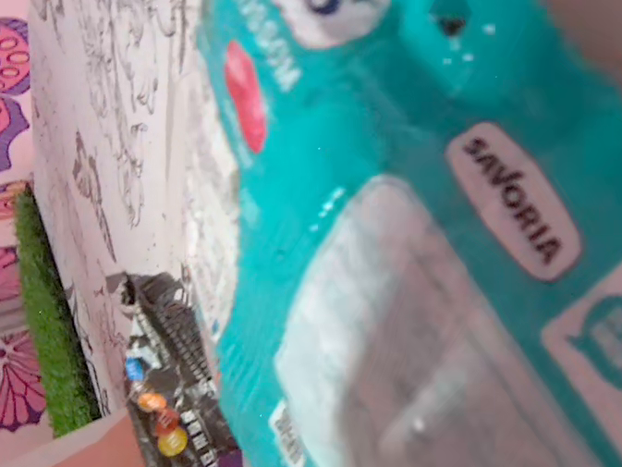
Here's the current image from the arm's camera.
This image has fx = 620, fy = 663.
Which one is more in the foreground, the surface at [314, 378] or the surface at [80, 215]?
=> the surface at [314, 378]
If you measured straight from the surface at [262, 123] to the surface at [441, 90] with a ruler, what would you get?
=> 0.029m
If I'm looking through this camera, how far away is the surface at [441, 90]?
=> 0.071m
